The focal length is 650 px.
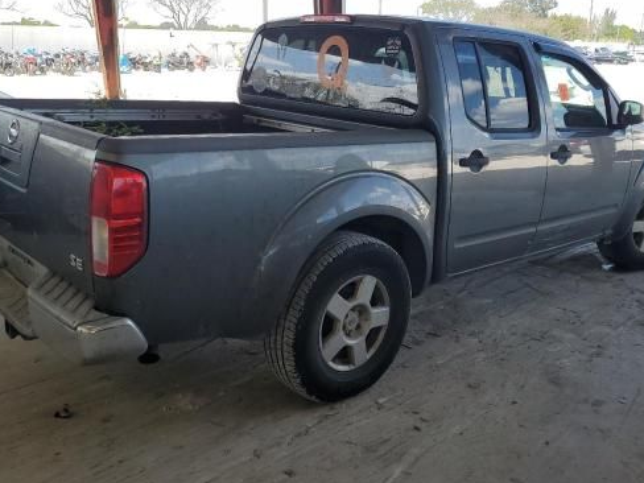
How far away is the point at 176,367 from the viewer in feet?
11.3

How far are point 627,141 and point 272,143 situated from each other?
298 cm

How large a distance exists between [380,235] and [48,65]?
3160cm

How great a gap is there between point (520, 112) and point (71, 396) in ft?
9.20

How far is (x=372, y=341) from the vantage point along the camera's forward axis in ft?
10.5

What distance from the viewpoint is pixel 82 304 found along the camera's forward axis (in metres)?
2.43

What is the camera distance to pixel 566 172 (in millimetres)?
3957

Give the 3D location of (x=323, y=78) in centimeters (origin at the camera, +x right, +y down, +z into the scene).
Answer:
(1, -95, 373)

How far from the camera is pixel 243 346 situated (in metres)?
3.69

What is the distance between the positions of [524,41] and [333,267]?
1937mm

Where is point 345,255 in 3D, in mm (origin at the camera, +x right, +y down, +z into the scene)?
(103, 60, 2877)

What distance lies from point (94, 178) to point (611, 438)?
242cm

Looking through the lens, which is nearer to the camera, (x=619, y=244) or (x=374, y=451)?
(x=374, y=451)

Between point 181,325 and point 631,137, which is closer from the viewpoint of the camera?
point 181,325

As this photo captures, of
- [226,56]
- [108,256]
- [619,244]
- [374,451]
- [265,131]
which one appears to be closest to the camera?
[108,256]

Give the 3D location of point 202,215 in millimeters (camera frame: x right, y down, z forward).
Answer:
(-438, -96, 2396)

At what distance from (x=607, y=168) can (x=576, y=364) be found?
1468 millimetres

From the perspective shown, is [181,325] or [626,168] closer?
[181,325]

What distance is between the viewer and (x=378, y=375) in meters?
3.25

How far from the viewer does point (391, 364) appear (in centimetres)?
344

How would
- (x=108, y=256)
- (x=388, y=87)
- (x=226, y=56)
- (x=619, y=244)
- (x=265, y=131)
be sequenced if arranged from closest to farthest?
(x=108, y=256)
(x=388, y=87)
(x=265, y=131)
(x=619, y=244)
(x=226, y=56)

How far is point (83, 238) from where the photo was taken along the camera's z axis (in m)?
2.35

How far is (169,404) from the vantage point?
122 inches
